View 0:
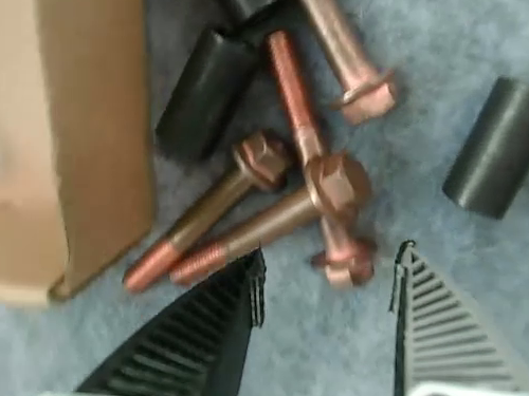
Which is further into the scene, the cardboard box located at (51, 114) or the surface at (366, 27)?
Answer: The surface at (366, 27)
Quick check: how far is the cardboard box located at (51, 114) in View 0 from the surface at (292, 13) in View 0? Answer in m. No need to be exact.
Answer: 0.07 m
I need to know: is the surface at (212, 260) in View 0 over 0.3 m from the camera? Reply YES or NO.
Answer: NO
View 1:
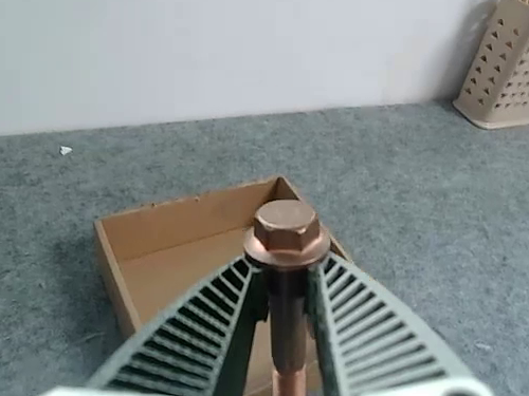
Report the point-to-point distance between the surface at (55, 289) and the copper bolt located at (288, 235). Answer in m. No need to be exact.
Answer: 0.28 m
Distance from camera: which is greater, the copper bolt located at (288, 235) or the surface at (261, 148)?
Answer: The surface at (261, 148)
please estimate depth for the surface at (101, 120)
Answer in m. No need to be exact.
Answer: 0.48 m
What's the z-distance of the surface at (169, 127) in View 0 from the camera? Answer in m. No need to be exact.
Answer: 0.14 m
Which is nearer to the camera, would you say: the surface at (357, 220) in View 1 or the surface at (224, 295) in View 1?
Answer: The surface at (224, 295) in View 1
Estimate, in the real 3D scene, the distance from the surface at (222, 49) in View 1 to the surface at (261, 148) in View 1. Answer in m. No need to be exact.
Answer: 0.11 m
